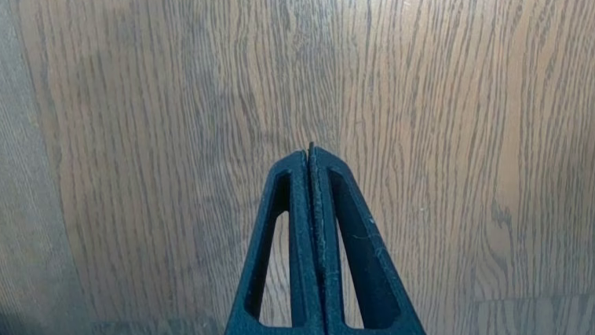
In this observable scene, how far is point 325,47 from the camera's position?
0.403 m

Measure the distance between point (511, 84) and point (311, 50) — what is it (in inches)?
6.42

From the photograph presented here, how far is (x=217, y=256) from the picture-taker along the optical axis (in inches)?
18.25

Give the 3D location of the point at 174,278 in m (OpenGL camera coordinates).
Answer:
(-0.116, -0.105, -0.469)

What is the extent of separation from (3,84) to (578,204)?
50.2cm

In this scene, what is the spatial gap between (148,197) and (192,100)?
97mm

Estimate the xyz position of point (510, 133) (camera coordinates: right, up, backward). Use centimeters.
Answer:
(17.6, 2.8, -43.3)

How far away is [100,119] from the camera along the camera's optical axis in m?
0.416

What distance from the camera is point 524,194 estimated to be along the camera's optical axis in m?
0.453

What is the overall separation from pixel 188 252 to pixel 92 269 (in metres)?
0.095

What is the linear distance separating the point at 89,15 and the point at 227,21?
107mm

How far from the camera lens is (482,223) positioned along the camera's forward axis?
1.510 feet

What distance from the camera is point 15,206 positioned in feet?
1.447

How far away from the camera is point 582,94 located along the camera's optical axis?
1.398 feet

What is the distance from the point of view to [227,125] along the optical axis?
42.1 cm

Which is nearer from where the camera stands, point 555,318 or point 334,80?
point 334,80

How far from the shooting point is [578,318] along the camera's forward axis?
1.649ft

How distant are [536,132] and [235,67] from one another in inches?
10.00

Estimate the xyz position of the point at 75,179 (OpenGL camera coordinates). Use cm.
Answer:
(-19.5, -1.1, -43.4)

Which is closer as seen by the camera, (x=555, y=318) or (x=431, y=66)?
(x=431, y=66)
